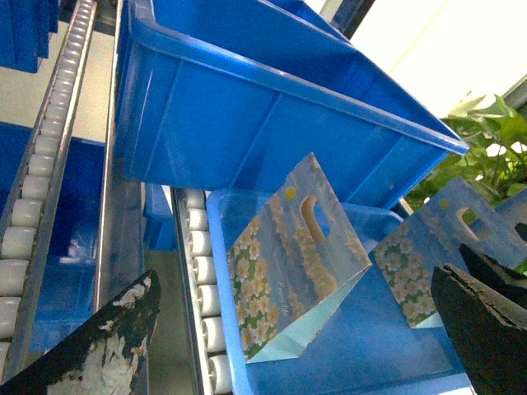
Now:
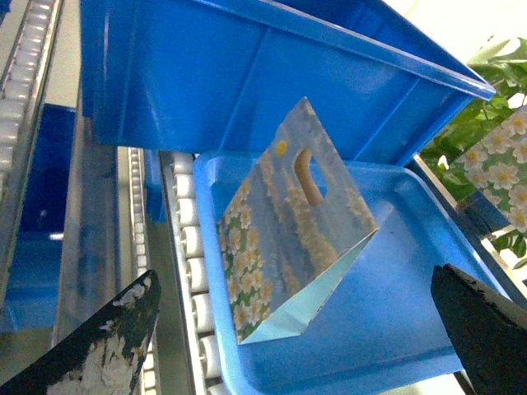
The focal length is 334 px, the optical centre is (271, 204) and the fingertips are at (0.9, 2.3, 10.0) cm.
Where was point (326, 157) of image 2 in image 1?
[329, 204]
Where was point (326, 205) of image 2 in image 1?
[328, 243]
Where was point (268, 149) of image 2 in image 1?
[278, 192]
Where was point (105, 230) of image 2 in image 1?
[131, 257]
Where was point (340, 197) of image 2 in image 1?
[340, 237]
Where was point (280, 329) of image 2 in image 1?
[281, 351]
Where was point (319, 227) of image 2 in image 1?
[322, 261]
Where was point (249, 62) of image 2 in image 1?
[261, 119]
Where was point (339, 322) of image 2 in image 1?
[333, 346]
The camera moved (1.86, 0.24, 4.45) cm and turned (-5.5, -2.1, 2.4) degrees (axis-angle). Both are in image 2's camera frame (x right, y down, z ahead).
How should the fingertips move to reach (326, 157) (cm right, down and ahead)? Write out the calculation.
Same point in image 1: (329, 204)
Lens distortion: small, but the parallax is too slight for a reliable depth
Depth by eye ≈ 20.7 cm
Right of the camera = (x − centre x) × depth / focal length = (326 − 271) × 20.7 / 334 = 3.4 cm
Down from the camera = (y − centre y) × depth / focal length = (157 − 204) × 20.7 / 334 = -2.9 cm
Offset = (right, down, depth) − fingertips = (3.4, -2.9, 20.7) − (0.9, 2.3, 10.0) = (2.5, -5.2, 10.7) cm
If I closed now, would that point be between the fingertips? no
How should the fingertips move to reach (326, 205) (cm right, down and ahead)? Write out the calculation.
Same point in image 1: (328, 243)
Lens distortion: small
With the camera's turn undone = (328, 243) rotated by (5.5, 2.1, -2.4) degrees = (341, 208)
Disparity in x = 341 − 326 = 15 px
Pixels from centre = 341 − 271 = 70 px
Depth = (focal length × move right − pixels from centre × move ahead) / disparity = (334 × 1.86 − 70 × 4.45) / 15 = (621.24 − 311.5) / 15 = 309.74 / 15 = 20.6 cm
Right of the camera = (x − centre x) × depth / focal length = (326 − 271) × 20.6 / 334 = 3.4 cm
Down from the camera = (y − centre y) × depth / focal length = (205 − 204) × 20.6 / 334 = 0.1 cm
Offset = (right, down, depth) − fingertips = (3.4, 0.1, 20.6) − (0.9, 2.3, 10.0) = (2.5, -2.2, 10.6) cm
If I closed now, would that point be between the fingertips? no
